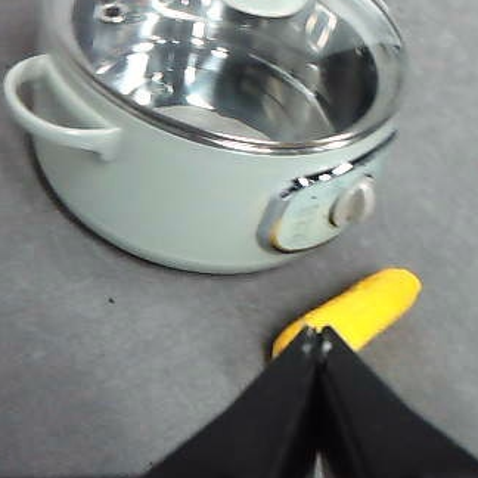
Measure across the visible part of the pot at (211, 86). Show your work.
Actual size ≈ 21.3 cm
Opposite edges: (42, 48), (388, 141)
Apparent size = √((388 − 42)² + (141 − 48)²) = 358 px
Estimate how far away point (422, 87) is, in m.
0.705
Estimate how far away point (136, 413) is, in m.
0.392
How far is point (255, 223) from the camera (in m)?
0.406
